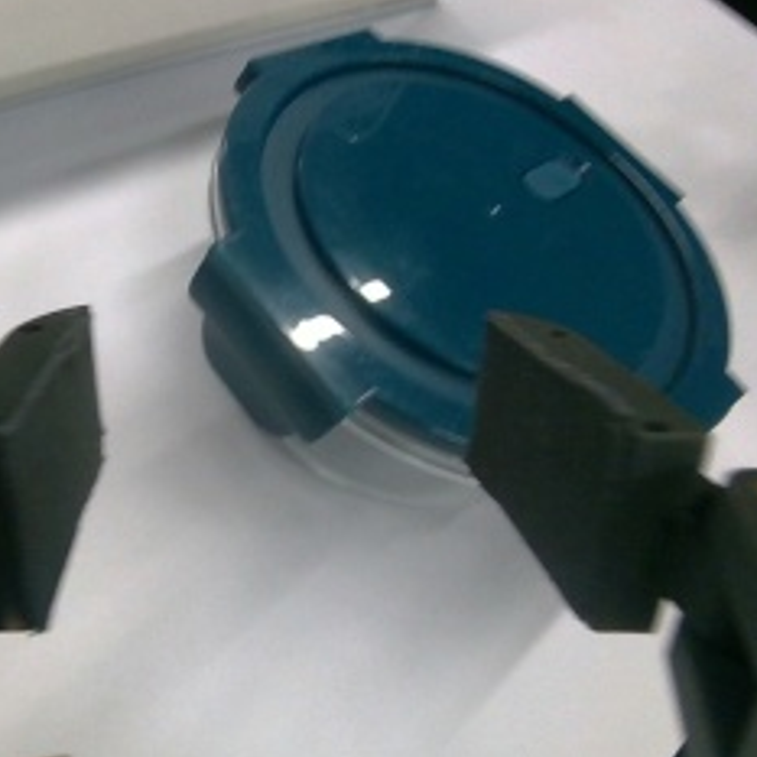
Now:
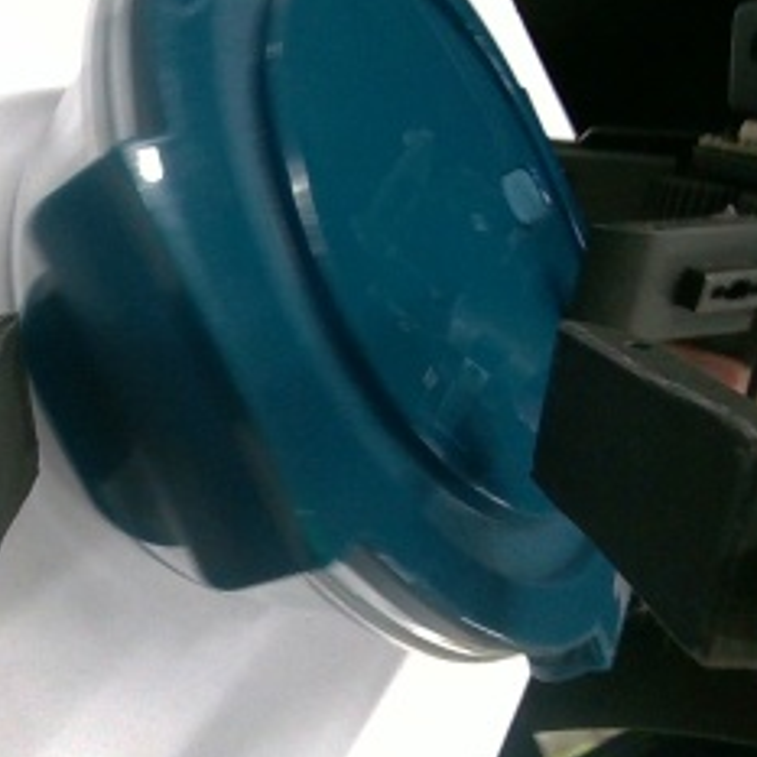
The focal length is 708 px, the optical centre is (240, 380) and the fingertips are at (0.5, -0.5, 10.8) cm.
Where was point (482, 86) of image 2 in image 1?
[512, 116]
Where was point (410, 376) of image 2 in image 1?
[445, 337]
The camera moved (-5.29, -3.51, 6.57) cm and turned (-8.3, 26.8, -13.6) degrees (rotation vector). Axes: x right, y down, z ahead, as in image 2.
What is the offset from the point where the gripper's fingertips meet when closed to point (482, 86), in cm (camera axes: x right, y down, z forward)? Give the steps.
In image 1: (512, 116)
Lens distortion: small
Corrected for the turn = (512, 116) rotated by (8.3, -26.8, 13.6) degrees = (241, 52)
Parallax in x = 241 - 482 = -241 px
Pixels from centre = 241 - 240 = 1 px
Depth = (focal length * move right - pixels from centre * move ahead) / parallax = (708 * (-5.29) - 1 * 6.57) / (-241) = (-3745.32 - 6.57) / (-241) = -3751.89 / (-241) = 15.6 cm
Right of the camera = (x - centre x) * depth / focal length = (482 - 240) * 15.6 / 708 = 5.3 cm
Down from the camera = (y - centre y) * depth / focal length = (86 - 380) * 15.6 / 708 = -6.5 cm
From the fingertips = (right, down, depth) - fingertips = (5.3, -6.5, 15.6) - (0.5, -0.5, 10.8) = (4.8, -6.0, 4.8) cm
Between the fingers? no
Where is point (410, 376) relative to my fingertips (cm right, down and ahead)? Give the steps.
In image 1: (445, 337)
Lens distortion: small
Corrected for the turn = (445, 337) rotated by (8.3, -26.8, 13.6) degrees = (127, 244)
Parallax in x = 127 - 410 = -283 px
Pixels from centre = 127 - 240 = -113 px
Depth = (focal length * move right - pixels from centre * move ahead) / parallax = (708 * (-5.29) - (-113) * 6.57) / (-283) = (-3745.32 - (-742.41)) / (-283) = -3002.91 / (-283) = 10.6 cm
Right of the camera = (x - centre x) * depth / focal length = (410 - 240) * 10.6 / 708 = 2.5 cm
Down from the camera = (y - centre y) * depth / focal length = (376 - 380) * 10.6 / 708 = -0.1 cm
From the fingertips = (right, down, depth) - fingertips = (2.5, -0.1, 10.6) - (0.5, -0.5, 10.8) = (2.0, 0.4, -0.2) cm
Between the fingers? maybe
